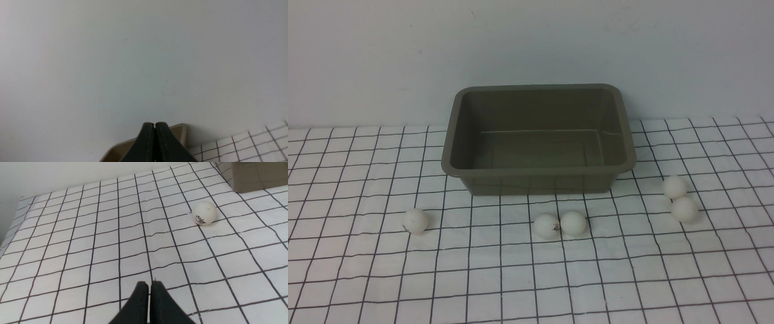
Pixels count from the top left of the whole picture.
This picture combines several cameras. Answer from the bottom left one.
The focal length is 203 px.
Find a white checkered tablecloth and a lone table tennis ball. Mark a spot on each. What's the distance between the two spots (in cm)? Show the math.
White checkered tablecloth: at (90, 252), depth ≈ 34.8 cm
Lone table tennis ball: at (204, 213), depth ≈ 32.0 cm
Offset across the image ≈ 19.8 cm
Depth offset = 34.8 − 32.0 = 2.8 cm
Straight-line distance = √(offset across the image² + depth offset²) = √(19.8² + 2.8²) = 20.0 cm
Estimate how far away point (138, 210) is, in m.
0.41
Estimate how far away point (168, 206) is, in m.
0.40
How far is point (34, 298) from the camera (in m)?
0.29
